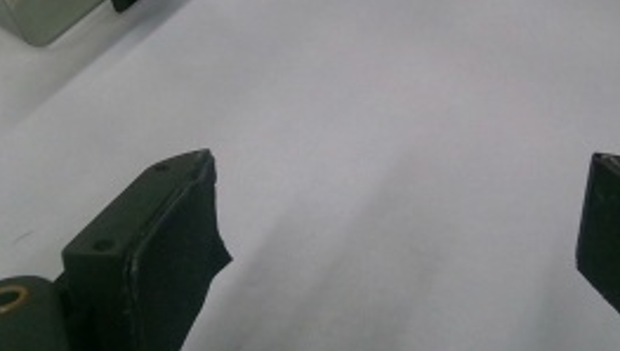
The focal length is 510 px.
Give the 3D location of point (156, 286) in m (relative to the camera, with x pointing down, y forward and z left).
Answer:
(0.014, 0.068, 0.020)

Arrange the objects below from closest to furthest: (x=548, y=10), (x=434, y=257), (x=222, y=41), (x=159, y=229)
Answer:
(x=159, y=229) < (x=434, y=257) < (x=222, y=41) < (x=548, y=10)

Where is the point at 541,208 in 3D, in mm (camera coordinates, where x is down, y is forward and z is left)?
(10, 148, -69)

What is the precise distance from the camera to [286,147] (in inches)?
5.91

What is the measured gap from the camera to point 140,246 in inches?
2.52

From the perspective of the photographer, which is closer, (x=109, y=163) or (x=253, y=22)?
(x=109, y=163)

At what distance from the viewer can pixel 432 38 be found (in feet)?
0.573

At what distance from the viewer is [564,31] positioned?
18.3cm

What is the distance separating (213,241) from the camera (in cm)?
8.9

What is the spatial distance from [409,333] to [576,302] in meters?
0.049

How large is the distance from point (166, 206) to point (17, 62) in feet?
0.367

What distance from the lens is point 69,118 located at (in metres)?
0.148

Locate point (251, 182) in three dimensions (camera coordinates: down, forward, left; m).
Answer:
(0.002, 0.144, 0.016)

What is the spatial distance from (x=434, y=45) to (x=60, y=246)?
0.129 metres

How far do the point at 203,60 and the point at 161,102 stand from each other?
0.065 feet

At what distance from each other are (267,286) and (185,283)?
5.5cm

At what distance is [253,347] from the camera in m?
0.124

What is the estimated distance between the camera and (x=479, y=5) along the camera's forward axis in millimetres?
184

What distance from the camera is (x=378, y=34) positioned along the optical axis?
0.173 metres

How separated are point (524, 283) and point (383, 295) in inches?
1.59

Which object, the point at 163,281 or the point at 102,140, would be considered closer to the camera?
the point at 163,281

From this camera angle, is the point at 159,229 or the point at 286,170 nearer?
the point at 159,229

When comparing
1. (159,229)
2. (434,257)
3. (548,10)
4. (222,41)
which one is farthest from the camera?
(548,10)
